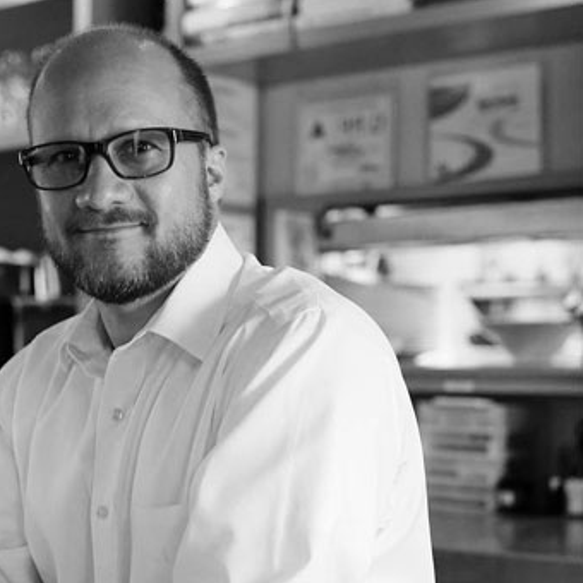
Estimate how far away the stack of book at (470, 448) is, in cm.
315.0
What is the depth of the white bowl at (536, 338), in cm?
310.4
